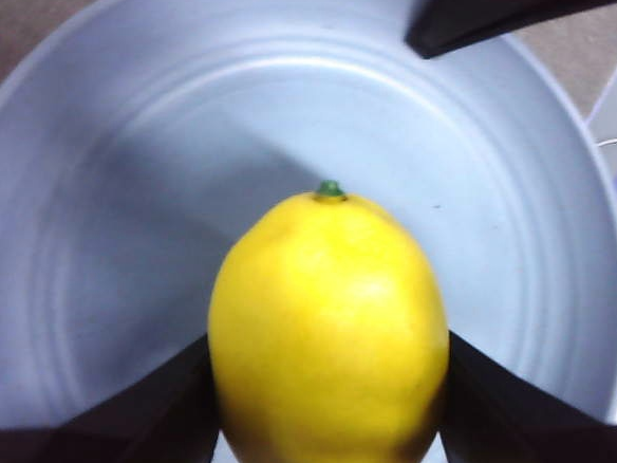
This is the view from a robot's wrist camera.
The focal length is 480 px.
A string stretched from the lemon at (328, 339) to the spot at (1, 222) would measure 0.12 meters.
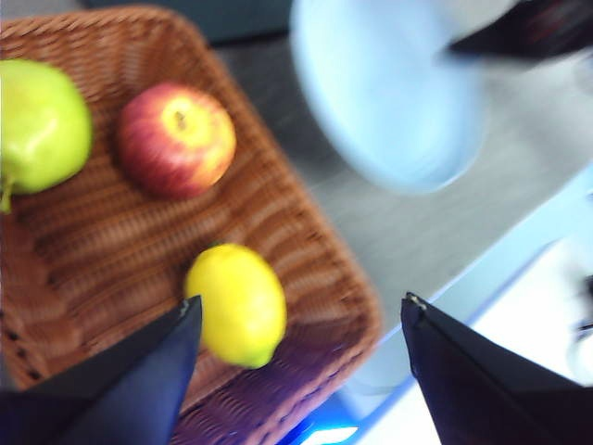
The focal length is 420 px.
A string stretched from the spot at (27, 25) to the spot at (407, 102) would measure 0.28 meters.
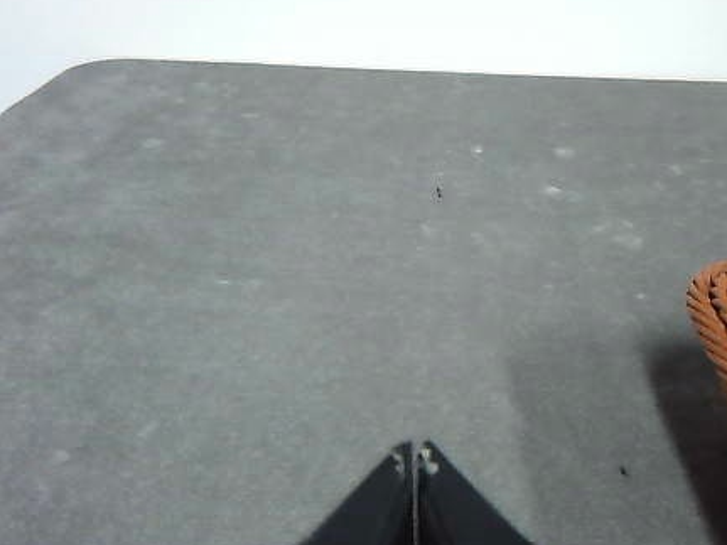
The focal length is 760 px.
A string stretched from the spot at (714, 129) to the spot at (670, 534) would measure 0.46 meters.
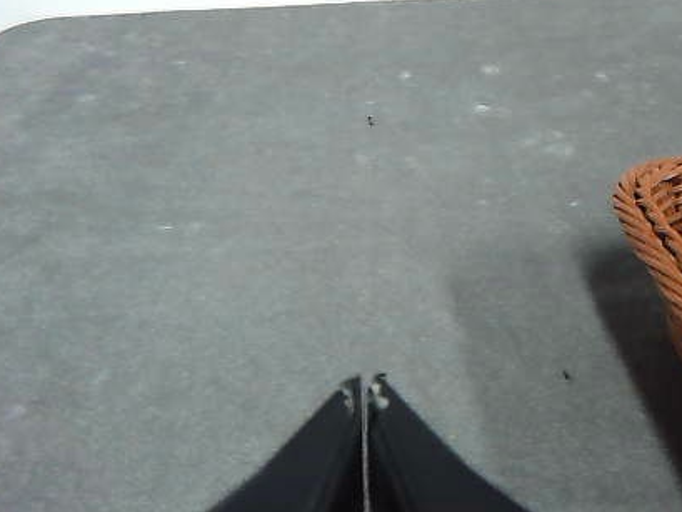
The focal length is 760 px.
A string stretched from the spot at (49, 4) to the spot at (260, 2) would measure 0.20 meters.
